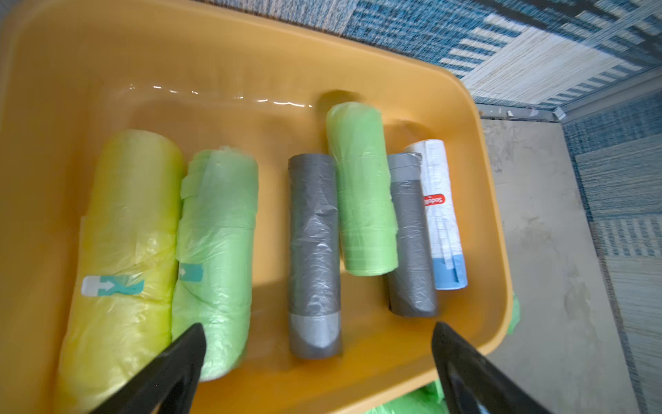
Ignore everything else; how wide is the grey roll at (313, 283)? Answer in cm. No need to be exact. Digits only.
4
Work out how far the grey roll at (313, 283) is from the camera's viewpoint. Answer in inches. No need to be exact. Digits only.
6
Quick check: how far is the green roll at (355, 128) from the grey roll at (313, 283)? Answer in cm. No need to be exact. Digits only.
12
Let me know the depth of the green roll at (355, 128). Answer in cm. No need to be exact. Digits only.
20
